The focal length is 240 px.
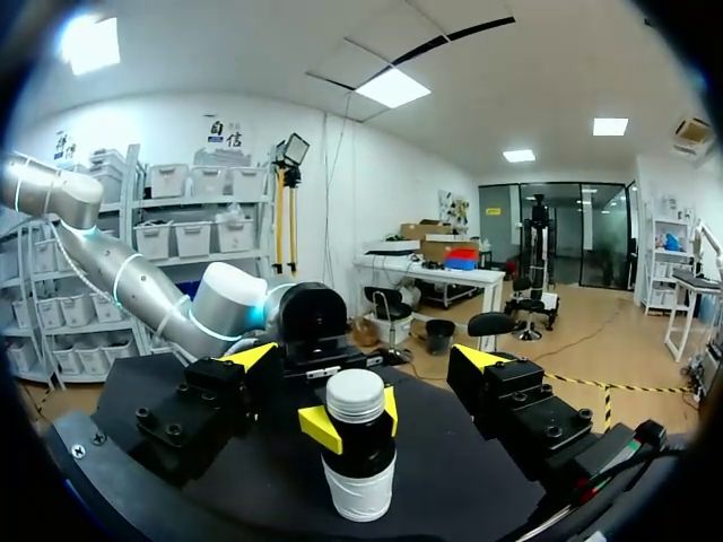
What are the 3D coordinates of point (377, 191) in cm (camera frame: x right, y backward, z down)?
(11.6, -279.9, -98.0)

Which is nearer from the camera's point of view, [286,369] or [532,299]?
[286,369]

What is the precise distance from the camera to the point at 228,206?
1.379 m

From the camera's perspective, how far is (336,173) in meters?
2.400

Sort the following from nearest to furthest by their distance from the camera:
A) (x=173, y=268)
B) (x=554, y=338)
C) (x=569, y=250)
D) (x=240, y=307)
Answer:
(x=240, y=307) < (x=173, y=268) < (x=554, y=338) < (x=569, y=250)

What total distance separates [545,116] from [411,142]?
1.990 meters

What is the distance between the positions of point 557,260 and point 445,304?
2827 millimetres

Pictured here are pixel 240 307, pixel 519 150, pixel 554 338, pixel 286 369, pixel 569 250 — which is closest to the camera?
pixel 286 369

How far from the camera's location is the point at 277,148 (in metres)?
1.494

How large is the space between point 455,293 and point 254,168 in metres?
2.749

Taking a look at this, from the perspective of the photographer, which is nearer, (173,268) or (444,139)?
(173,268)

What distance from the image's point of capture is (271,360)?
100 mm

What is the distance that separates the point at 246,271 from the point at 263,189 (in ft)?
2.465

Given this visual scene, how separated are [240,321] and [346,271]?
7.696 feet

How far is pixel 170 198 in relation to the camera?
1.099 meters

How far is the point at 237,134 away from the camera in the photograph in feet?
5.533

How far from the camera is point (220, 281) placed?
0.279m

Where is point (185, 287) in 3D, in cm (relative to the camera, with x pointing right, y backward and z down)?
(-138.3, -141.5, 12.0)

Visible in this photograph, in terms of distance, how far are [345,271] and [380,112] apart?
1.905 metres

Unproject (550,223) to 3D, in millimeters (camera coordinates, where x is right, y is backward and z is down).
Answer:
(2003, -2013, -533)

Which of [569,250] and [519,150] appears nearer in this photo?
[519,150]

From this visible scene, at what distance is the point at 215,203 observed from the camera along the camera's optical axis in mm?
1387

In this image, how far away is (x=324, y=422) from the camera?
145mm
